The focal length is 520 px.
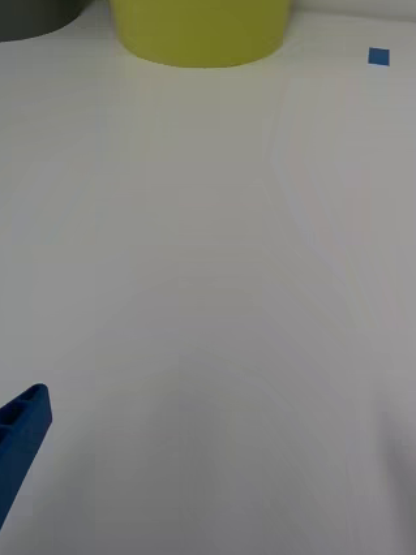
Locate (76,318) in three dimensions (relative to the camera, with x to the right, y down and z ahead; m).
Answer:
(-0.060, 0.018, 0.239)

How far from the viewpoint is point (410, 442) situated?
196 mm

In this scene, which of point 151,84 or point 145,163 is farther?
point 151,84

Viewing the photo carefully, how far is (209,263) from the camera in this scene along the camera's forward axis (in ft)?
0.87

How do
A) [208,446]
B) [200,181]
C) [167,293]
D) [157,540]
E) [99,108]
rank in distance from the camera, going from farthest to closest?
[99,108] → [200,181] → [167,293] → [208,446] → [157,540]

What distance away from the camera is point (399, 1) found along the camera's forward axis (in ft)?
1.69

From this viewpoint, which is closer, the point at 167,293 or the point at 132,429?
the point at 132,429

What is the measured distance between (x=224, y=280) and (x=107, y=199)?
93 millimetres

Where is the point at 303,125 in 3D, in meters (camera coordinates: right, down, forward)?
(0.069, -0.110, 0.364)

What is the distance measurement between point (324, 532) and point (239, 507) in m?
0.03

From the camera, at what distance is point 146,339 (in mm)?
231

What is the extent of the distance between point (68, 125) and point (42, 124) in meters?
0.02

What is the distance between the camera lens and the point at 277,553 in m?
0.17

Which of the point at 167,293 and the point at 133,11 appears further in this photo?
the point at 133,11

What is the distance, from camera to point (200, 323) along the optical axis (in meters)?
0.24

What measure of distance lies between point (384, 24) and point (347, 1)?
0.05 meters

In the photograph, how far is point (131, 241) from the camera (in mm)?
275

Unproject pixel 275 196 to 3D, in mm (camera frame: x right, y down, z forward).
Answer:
(41, -49, 305)

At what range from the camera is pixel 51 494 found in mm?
184

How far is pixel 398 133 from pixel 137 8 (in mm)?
232

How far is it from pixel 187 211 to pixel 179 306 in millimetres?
72

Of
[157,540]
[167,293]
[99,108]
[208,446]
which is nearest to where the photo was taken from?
[157,540]

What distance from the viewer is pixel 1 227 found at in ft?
0.93
